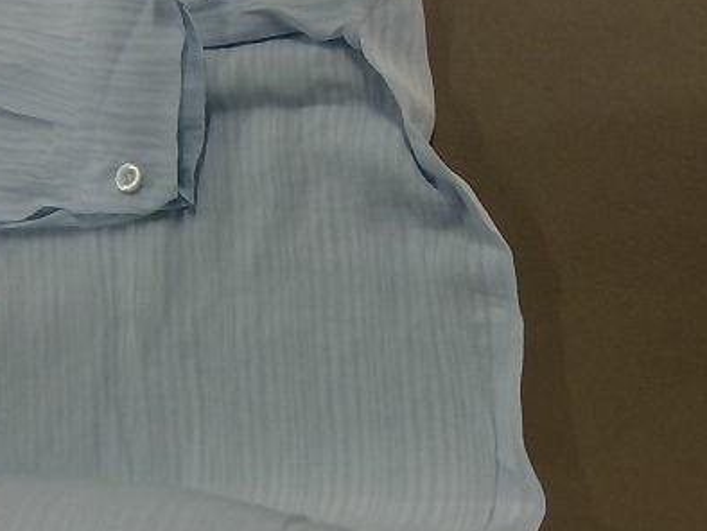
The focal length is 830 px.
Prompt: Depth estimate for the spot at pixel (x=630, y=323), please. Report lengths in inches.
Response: 11.9

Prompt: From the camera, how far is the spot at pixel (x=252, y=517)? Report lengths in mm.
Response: 222

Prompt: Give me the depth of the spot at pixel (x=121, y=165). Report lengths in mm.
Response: 346

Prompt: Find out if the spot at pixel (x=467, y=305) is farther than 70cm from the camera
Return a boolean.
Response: false

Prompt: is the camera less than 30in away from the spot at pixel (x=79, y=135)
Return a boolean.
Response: true

